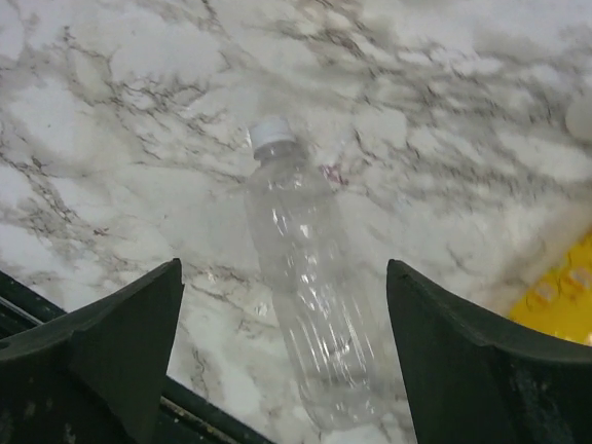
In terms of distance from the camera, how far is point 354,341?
1.014 ft

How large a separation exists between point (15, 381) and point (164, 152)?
0.294 m

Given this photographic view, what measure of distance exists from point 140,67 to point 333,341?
0.280 m

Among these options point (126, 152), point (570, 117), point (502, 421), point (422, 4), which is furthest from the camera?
point (126, 152)

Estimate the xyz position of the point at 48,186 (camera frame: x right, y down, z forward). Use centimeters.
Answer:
(-21.9, -3.1, 35.4)

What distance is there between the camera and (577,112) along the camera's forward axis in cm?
26.9

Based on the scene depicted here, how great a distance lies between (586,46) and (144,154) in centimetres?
35.3

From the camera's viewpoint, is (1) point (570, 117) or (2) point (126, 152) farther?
(2) point (126, 152)

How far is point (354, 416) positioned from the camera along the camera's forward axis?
307mm

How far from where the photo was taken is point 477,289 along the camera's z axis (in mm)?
296

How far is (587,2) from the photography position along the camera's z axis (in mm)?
291

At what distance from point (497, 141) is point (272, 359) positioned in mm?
240

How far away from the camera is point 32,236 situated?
355 mm

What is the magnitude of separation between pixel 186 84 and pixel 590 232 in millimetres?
317

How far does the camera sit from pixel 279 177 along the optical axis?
0.322 meters

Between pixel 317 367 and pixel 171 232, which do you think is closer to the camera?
pixel 317 367

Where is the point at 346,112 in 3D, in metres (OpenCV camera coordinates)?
(0.040, -0.086, 0.316)

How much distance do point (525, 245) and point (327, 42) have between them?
0.712ft

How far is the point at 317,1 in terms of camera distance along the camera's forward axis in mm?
322

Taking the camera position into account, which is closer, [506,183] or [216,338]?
[506,183]

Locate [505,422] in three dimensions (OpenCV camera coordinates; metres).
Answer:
(0.033, 0.032, 0.063)

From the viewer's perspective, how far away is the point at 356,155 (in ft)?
1.028

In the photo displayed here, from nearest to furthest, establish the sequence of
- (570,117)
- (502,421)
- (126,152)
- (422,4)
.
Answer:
(502,421)
(570,117)
(422,4)
(126,152)
